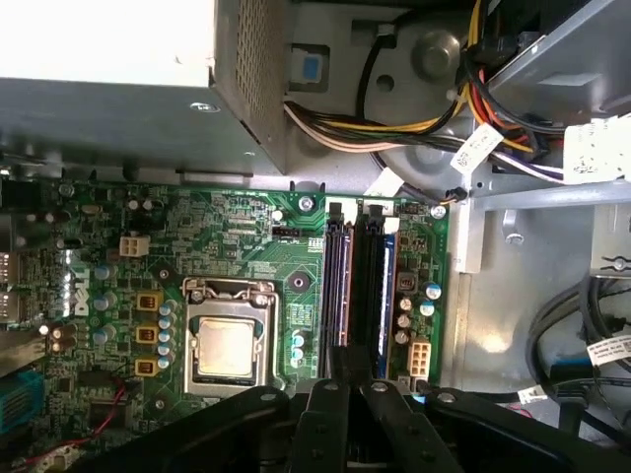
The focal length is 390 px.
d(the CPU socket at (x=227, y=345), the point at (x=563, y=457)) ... 17 cm.
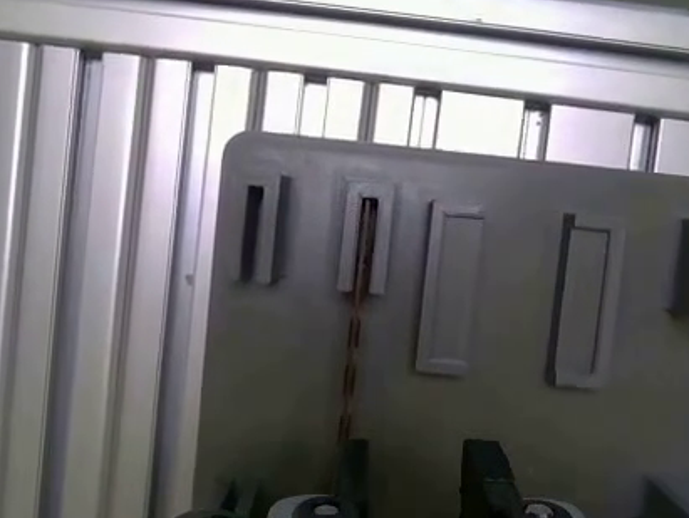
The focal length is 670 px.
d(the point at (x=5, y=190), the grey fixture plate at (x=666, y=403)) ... 25 cm.
